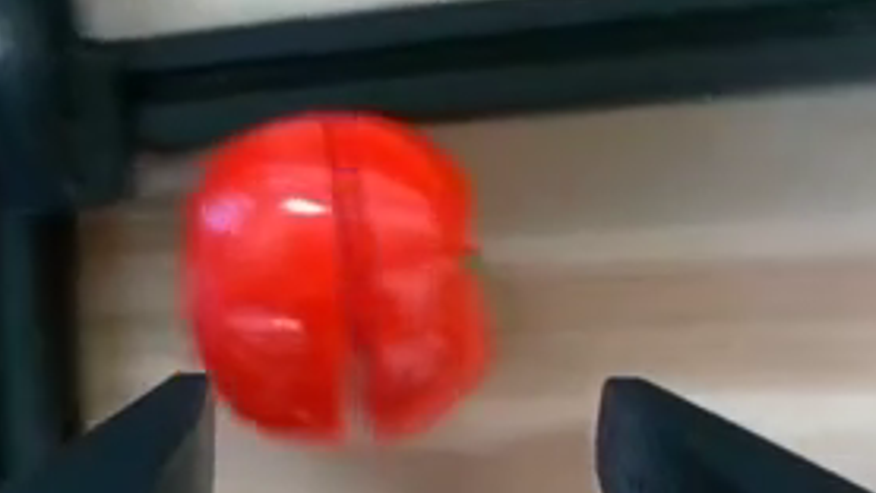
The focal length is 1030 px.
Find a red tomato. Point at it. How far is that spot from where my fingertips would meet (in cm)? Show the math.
Where the fingertips would meet: pixel (410, 420), depth: about 11.0 cm
Red tomato: pixel (330, 210), depth: about 15.6 cm
Forward = object depth - fingertip depth = 15.6 - 11.0 = 4.6 cm
Right of the fingertips: about -0.8 cm
Down from the fingertips: about -2.4 cm
Distance = sqrt(forward^2 + right^2 + down^2) = sqrt(4.6^2 + (-0.8)^2 + (-2.4)^2) = 5.2 cm
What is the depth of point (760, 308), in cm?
18.6
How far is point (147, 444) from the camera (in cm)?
8.6
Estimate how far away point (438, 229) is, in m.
0.157
